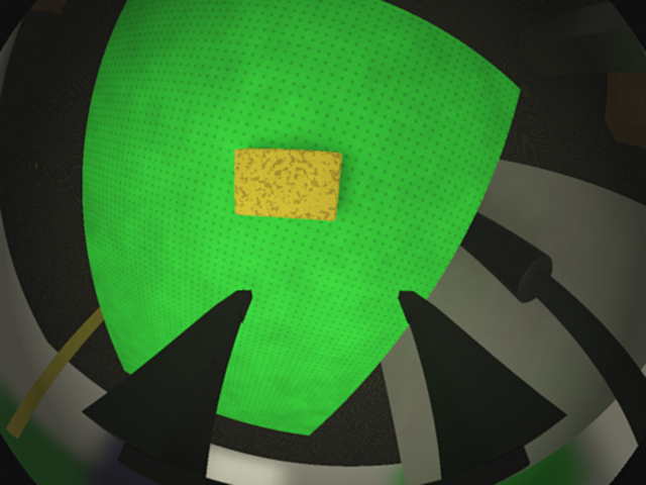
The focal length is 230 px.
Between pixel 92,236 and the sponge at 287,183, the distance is 14 in.
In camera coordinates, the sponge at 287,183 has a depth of 8 in.
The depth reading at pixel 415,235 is 10 in.
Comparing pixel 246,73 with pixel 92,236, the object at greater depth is pixel 92,236.
